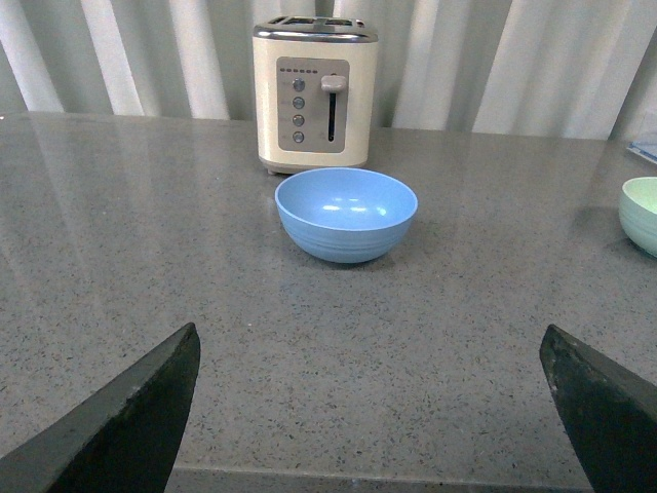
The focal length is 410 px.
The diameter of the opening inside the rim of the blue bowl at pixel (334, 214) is 5.1 inches.
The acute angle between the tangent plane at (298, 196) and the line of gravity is 21°.
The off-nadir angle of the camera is 59°.
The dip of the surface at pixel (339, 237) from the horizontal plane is 77°.
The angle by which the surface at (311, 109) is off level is 87°.
